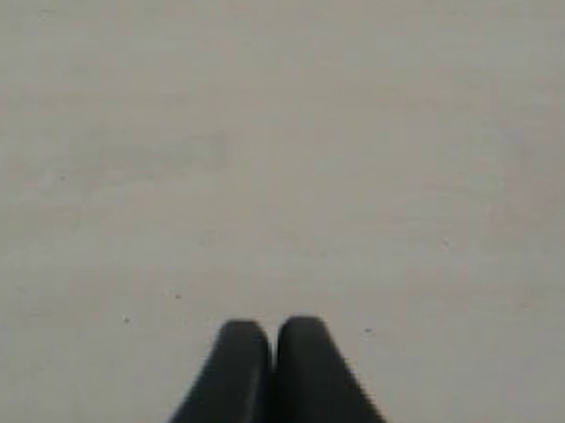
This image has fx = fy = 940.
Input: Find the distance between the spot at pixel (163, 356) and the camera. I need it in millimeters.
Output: 349 millimeters
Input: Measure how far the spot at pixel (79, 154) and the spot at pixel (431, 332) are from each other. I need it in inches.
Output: 7.5 inches
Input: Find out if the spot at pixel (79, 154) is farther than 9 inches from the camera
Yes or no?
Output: yes
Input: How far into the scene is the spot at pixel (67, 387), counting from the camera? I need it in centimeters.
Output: 33.8 centimeters
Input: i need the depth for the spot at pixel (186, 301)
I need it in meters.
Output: 0.370 meters
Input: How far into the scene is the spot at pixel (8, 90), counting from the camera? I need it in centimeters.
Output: 48.9 centimeters
